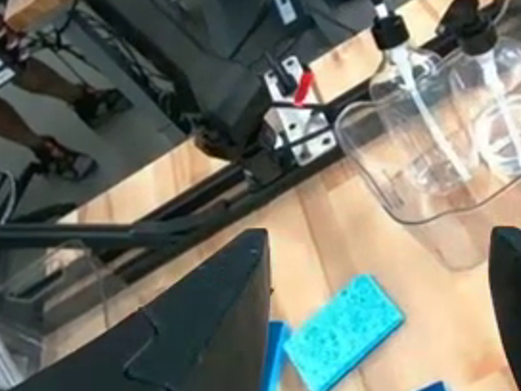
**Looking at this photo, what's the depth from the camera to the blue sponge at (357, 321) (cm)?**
Its depth is about 56 cm.

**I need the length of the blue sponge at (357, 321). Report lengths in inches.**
close to 4 in

